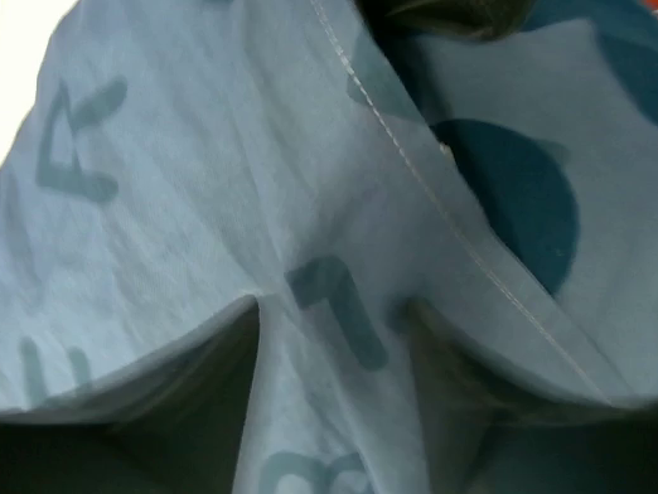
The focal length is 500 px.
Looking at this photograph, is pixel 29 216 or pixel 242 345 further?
pixel 29 216

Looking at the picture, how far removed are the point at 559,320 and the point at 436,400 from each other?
2.88 inches

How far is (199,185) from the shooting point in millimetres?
176

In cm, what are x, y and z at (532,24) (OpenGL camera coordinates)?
(6.2, 6.7, -14.6)

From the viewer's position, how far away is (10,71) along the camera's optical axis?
1.370 feet

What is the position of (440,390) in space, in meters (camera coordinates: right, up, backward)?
(0.021, -0.027, -0.092)

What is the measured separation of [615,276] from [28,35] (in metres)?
0.449

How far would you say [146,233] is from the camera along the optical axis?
0.612ft

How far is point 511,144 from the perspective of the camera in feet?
0.483

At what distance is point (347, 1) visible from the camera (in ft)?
0.458

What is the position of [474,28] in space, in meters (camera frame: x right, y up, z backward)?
(0.036, 0.055, -0.122)

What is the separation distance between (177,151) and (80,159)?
0.049 meters

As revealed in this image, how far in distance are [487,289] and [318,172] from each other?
0.207 feet

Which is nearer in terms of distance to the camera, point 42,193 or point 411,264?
point 411,264

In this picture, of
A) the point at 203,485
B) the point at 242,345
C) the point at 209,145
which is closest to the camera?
the point at 203,485

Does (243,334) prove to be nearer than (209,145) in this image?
Yes

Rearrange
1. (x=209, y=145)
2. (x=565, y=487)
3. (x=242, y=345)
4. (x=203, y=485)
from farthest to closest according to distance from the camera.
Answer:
(x=209, y=145) > (x=242, y=345) > (x=203, y=485) > (x=565, y=487)

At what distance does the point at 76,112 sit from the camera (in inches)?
7.87

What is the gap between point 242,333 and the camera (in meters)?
0.123

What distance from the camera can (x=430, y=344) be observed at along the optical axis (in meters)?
0.105

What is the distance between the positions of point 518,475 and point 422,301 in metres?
0.092

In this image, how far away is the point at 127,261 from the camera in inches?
7.57

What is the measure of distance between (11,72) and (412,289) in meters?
0.422
